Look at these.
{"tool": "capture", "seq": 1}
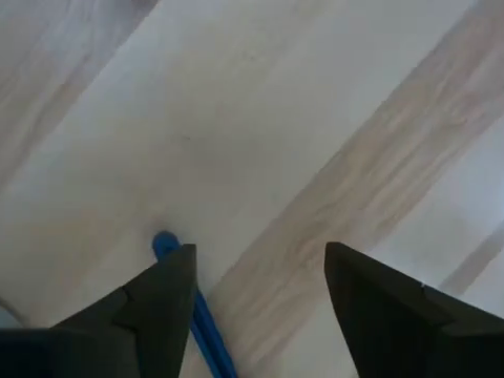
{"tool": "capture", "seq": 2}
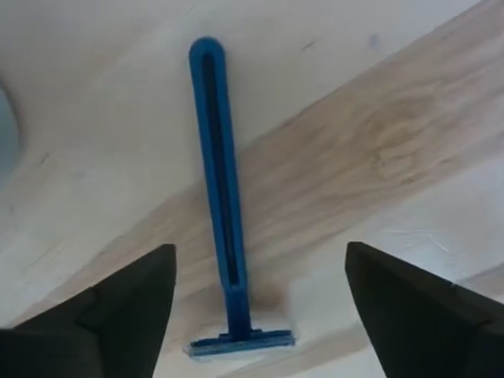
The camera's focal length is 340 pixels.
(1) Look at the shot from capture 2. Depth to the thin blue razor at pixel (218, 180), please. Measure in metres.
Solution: The thin blue razor at pixel (218, 180) lies at roughly 0.113 m from the camera.
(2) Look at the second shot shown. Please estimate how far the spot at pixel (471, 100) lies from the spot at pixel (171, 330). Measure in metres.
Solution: In the real scene, the spot at pixel (471, 100) and the spot at pixel (171, 330) are separated by 0.142 m, point to point.
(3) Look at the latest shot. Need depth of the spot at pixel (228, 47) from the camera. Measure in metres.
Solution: The distance from the camera to the spot at pixel (228, 47) is 0.098 m.
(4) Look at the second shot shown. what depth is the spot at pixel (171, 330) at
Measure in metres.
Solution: Judging by eye, the spot at pixel (171, 330) is 0.148 m from the camera.
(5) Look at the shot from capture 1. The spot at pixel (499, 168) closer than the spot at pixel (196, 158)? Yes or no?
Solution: no
